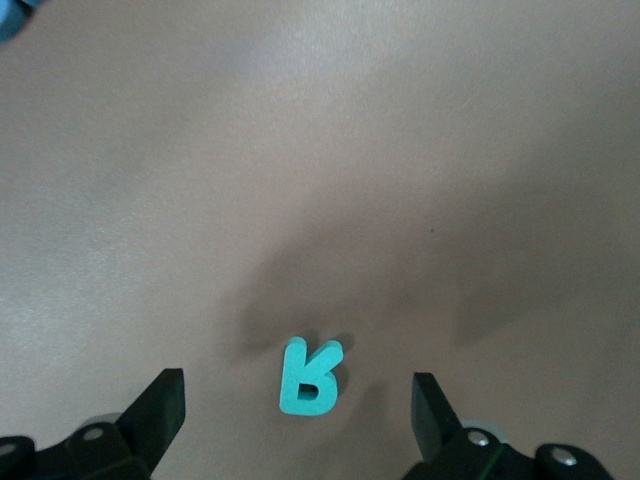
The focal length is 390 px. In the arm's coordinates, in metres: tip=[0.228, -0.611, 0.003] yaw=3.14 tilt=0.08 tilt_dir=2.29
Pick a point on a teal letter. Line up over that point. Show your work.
Teal letter: at (309, 378)
Going straight down, the gripper lands at: (298, 384)
Gap right in the image ≈ 0.005 m
Gap up in the image ≈ 0.002 m
Image right, in the arm's axes = (cos(yaw), sin(yaw)) = (cos(3.14), sin(3.14)) = (-1.000, 0.002)
Image up, in the arm's axes = (-sin(yaw), cos(yaw)) = (-0.002, -1.000)
Move = gap right * image right + gap up * image up = 0.005 * (-1.000, 0.002) + 0.002 * (-0.002, -1.000) = (-0.005, -0.002) m
Goal = tip + move = (0.228, -0.611) + (-0.005, -0.002) = (0.223, -0.613) m
Distance to move = sqrt((-0.005)^2 + (-0.002)^2) = 0.005 m
Already lined up (within 0.02 m)? 0.005 < 0.02, so yes
